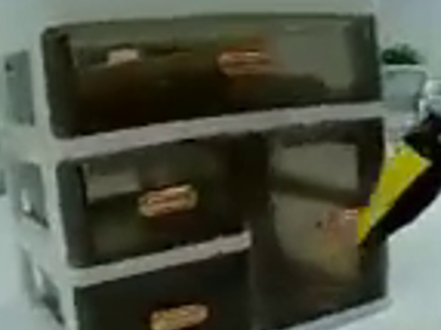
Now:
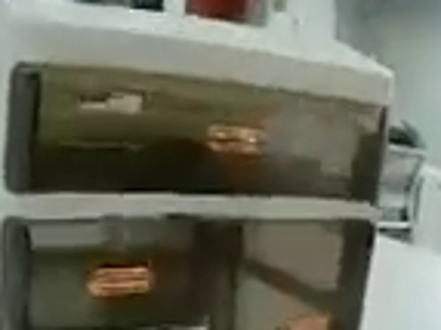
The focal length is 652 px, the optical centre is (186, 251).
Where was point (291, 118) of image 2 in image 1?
[290, 39]
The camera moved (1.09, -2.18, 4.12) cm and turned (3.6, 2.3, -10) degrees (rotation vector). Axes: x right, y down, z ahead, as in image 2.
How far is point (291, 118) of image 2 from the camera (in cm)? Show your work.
Match in image 1: (290, 39)
Lens distortion: too large to triangulate
Depth ~ 34.5 cm
